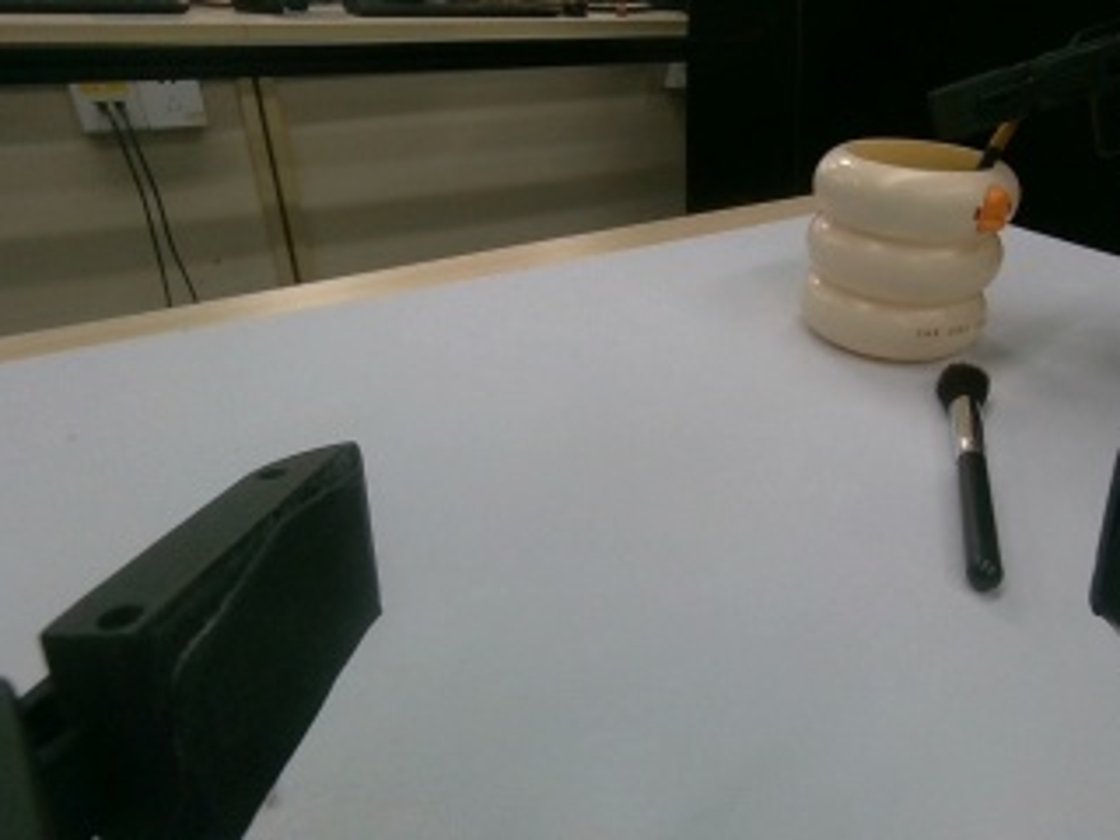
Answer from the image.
Prompt: Is the width of the holder above 2 inches?
A: No
B: Yes
Response: B: Yes

Prompt: What is the Euclidean distance between the brush seen at (967, 474) and the holder seen at (901, 246)?
A: 2.7 inches
B: 1.5 inches
C: 5.1 inches
Response: C: 5.1 inches

